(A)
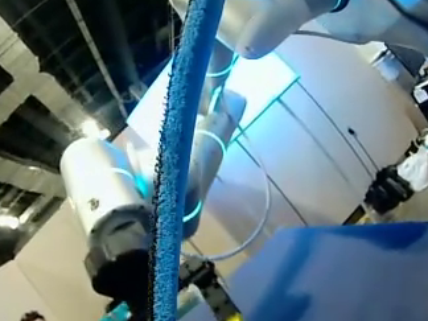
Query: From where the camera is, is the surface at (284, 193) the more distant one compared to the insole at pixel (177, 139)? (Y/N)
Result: Y
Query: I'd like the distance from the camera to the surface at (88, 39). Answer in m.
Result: 4.00
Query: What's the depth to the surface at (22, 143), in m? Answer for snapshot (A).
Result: 4.34
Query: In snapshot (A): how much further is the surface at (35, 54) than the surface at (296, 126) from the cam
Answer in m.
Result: 1.09
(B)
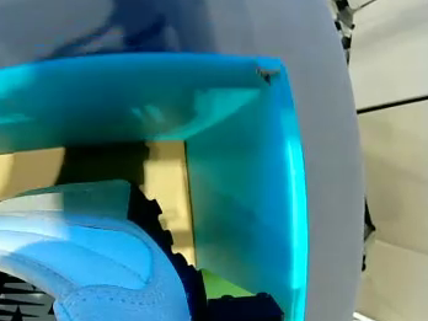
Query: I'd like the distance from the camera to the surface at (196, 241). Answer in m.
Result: 0.21
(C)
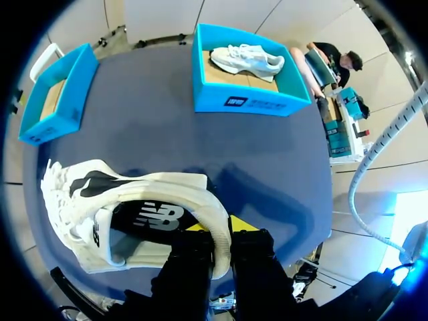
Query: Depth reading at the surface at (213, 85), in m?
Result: 0.27
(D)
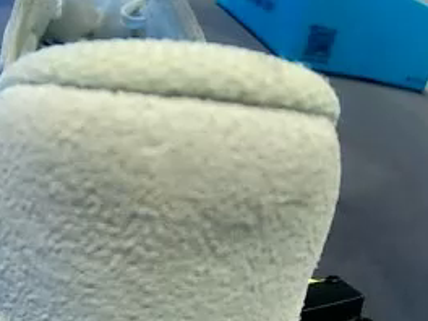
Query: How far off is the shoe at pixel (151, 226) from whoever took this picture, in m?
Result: 0.05
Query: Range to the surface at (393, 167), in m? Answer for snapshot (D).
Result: 0.28
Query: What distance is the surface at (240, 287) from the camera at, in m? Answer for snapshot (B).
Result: 0.13
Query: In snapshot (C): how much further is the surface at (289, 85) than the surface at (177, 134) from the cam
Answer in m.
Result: 0.08
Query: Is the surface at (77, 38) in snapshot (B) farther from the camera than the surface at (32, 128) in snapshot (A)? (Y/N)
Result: N
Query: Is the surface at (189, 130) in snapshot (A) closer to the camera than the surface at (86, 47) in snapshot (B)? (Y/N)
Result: Y
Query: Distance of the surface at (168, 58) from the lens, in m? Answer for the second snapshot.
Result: 0.08
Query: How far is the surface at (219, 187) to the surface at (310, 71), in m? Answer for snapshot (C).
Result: 1.23
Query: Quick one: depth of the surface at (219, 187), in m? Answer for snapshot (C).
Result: 0.40
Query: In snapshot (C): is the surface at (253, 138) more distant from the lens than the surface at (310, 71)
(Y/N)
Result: N
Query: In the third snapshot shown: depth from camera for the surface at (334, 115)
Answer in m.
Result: 1.15
